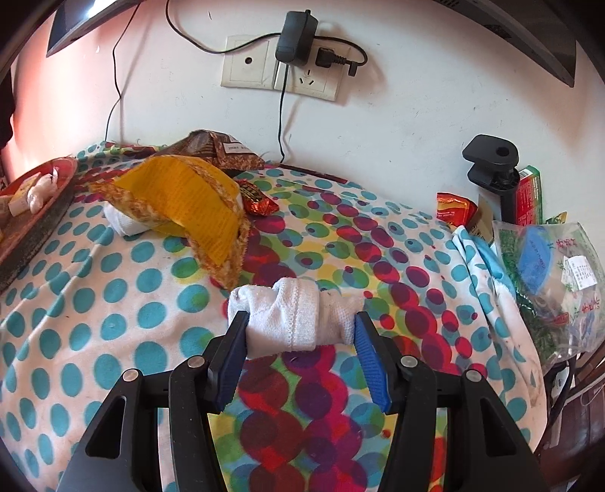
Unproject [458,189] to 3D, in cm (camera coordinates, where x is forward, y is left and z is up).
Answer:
(28.8, -24.1, 10.4)

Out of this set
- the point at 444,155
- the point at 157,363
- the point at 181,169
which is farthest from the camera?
the point at 444,155

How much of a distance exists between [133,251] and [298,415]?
0.186 meters

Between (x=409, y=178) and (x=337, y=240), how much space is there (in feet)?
0.572

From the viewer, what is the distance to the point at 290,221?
235 mm

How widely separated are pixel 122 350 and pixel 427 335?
22.7cm

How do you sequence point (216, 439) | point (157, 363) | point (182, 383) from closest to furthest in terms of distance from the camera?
1. point (182, 383)
2. point (216, 439)
3. point (157, 363)

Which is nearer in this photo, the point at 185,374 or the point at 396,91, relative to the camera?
the point at 185,374

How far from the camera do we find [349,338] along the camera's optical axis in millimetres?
114

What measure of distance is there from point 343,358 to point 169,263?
0.153m

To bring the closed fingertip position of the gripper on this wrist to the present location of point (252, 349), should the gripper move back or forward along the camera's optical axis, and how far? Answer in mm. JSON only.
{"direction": "back", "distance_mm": 25}

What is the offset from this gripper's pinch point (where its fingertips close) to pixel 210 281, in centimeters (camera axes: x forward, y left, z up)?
(3.5, 6.9, 1.9)

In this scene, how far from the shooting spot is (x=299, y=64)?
20.9 cm

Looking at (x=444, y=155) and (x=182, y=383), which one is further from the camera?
(x=444, y=155)

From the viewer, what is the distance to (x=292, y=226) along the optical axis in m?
0.230

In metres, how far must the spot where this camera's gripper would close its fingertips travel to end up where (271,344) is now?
0.030

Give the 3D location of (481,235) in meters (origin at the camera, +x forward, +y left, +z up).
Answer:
(0.281, -0.277, 0.032)

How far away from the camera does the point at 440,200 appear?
30.6cm

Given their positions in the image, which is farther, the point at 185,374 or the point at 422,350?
the point at 422,350

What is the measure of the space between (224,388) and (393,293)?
0.163 m

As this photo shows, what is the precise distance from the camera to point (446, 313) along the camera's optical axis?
0.183m

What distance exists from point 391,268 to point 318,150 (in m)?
0.199

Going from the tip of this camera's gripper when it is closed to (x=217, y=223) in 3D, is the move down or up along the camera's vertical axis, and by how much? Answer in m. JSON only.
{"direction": "up", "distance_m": 0.059}

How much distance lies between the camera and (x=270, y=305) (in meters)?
0.110

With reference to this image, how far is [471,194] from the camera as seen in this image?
0.936ft

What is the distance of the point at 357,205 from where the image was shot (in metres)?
0.289

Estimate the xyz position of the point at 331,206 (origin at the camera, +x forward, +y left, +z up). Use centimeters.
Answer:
(27.4, -3.5, 6.1)
